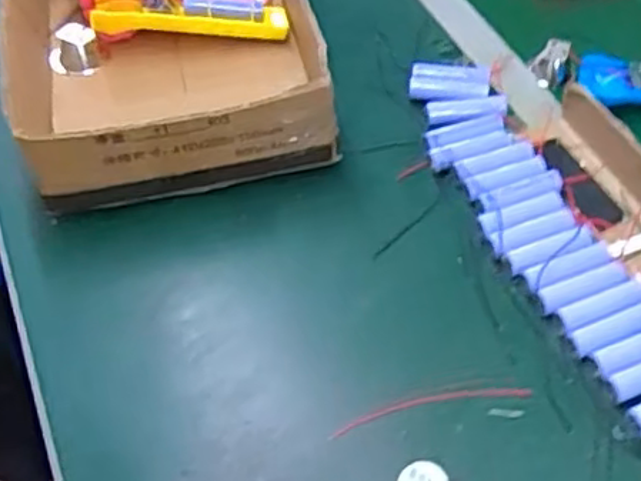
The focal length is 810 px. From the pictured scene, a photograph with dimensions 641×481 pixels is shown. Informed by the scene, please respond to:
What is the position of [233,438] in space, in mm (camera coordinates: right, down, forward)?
(-50, 117, 502)

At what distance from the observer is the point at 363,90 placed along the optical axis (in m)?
0.673

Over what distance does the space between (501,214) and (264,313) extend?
0.181 metres

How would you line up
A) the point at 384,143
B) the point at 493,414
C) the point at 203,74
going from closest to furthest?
the point at 493,414
the point at 384,143
the point at 203,74

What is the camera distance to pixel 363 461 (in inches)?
19.19

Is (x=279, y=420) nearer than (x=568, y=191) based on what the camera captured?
Yes

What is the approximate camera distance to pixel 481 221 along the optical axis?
0.578 m

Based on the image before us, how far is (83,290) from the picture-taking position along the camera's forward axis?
22.91 inches

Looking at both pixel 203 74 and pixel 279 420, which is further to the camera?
pixel 203 74

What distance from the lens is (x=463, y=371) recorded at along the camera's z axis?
51.5 cm

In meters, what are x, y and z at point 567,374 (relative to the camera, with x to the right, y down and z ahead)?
(0.157, 0.086, 0.507)

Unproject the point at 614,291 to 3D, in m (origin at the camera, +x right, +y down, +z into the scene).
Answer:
(0.199, 0.036, 0.534)

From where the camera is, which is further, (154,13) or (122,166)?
(154,13)

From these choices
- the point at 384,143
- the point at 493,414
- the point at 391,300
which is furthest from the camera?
the point at 384,143

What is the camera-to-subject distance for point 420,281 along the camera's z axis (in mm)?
560

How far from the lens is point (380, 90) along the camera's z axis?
676 mm

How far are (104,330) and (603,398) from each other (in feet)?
1.056

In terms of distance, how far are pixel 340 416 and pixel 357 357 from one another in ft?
0.133

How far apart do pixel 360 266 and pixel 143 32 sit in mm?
307

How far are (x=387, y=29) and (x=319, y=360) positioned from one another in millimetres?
347

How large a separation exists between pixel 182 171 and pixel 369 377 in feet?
0.659

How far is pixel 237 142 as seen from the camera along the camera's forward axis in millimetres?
583

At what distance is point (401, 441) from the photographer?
0.491m
